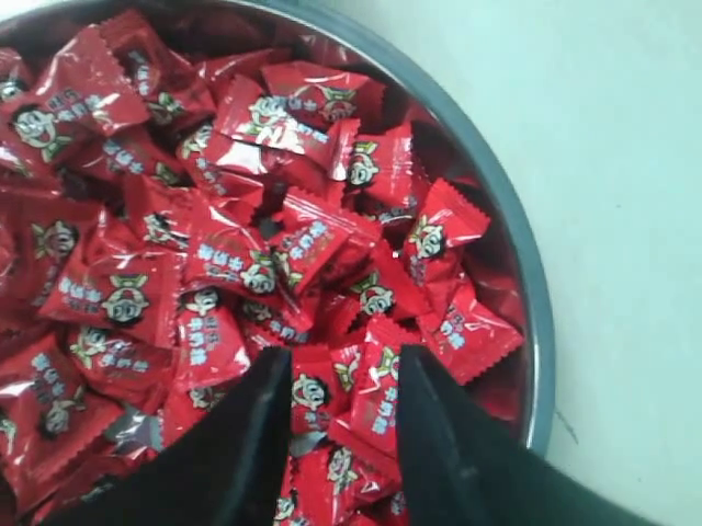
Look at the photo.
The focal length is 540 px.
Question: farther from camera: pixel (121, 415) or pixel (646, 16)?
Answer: pixel (646, 16)

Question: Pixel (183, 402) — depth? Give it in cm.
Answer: about 17.5 cm

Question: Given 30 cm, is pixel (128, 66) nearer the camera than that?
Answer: yep

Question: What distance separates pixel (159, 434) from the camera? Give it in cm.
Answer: about 18.3 cm

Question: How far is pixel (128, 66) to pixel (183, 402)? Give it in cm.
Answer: about 10.7 cm

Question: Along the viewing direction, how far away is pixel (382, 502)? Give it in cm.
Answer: about 17.8 cm

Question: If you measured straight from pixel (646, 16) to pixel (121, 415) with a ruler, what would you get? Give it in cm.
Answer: about 24.7 cm

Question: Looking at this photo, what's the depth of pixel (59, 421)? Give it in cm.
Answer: about 16.7 cm

